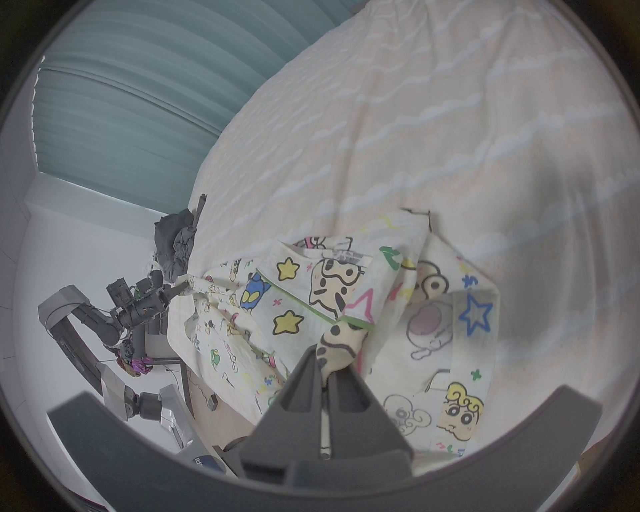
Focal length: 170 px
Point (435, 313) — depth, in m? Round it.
0.11 metres
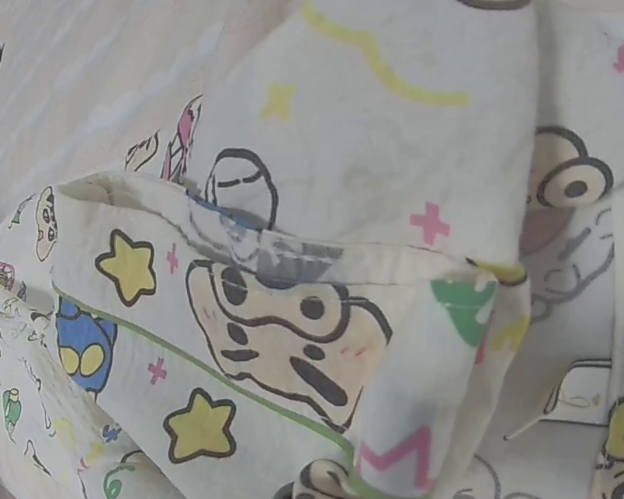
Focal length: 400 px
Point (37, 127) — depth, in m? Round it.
0.33 metres
